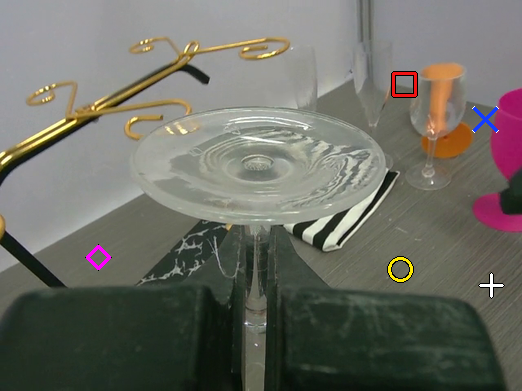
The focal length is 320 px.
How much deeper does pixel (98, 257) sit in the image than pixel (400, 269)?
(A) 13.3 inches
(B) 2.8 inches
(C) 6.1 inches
(C) 6.1 inches
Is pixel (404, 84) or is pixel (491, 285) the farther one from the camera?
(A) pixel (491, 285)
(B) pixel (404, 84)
(B) pixel (404, 84)
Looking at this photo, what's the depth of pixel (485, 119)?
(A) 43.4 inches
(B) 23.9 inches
(B) 23.9 inches
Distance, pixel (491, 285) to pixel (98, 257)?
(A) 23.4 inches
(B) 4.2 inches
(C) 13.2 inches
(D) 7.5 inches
(A) 23.4 inches
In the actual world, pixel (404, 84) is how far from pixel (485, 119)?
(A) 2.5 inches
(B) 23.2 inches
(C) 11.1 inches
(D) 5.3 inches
(C) 11.1 inches
